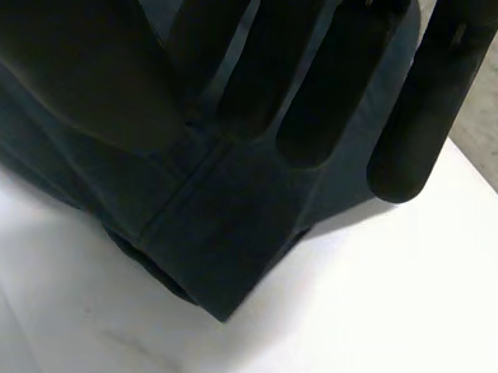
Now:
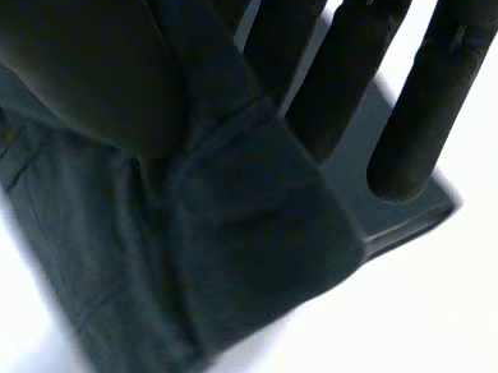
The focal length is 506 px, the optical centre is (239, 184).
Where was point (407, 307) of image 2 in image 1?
out of view
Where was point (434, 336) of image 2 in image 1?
out of view
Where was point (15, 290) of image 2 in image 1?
out of view
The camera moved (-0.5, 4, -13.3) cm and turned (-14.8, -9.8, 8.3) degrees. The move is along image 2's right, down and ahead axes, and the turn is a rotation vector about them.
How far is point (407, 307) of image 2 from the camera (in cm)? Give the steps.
Match in image 1: out of view, so can't triangulate
Estimated depth ≈ 29.2 cm
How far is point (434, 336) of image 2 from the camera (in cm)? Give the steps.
Match in image 1: out of view, so can't triangulate
Estimated depth ≈ 28.8 cm
